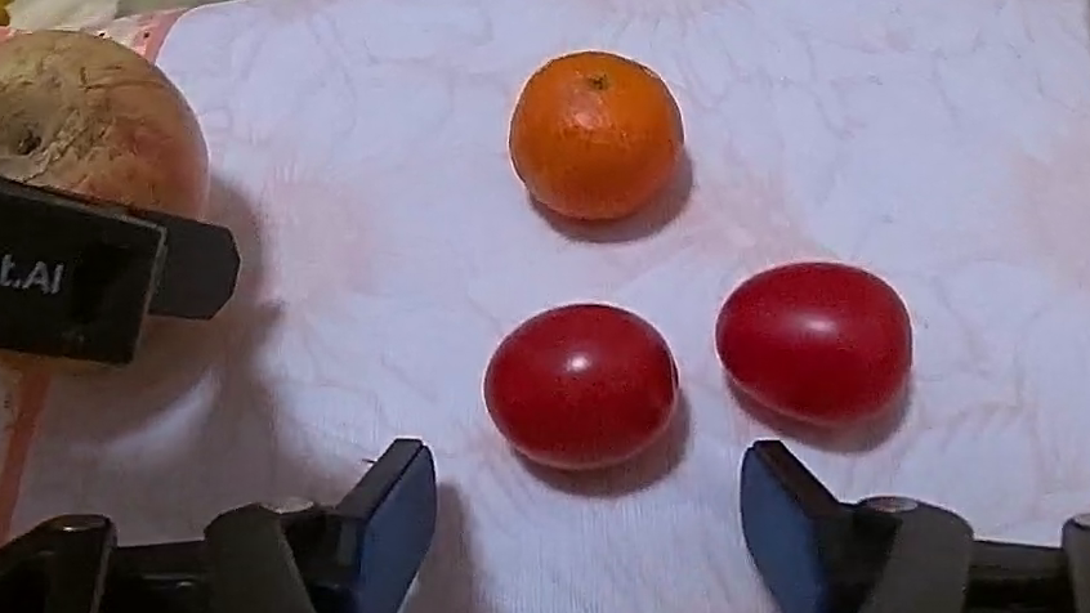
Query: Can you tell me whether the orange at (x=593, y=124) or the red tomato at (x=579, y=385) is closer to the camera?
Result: red tomato
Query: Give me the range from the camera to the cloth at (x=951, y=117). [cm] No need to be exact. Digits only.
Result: 22
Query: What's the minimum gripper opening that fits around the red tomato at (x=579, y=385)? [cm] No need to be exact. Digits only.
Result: 3
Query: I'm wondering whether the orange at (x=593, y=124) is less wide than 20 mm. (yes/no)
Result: No.
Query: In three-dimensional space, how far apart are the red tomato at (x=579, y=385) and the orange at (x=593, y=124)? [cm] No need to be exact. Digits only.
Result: 6
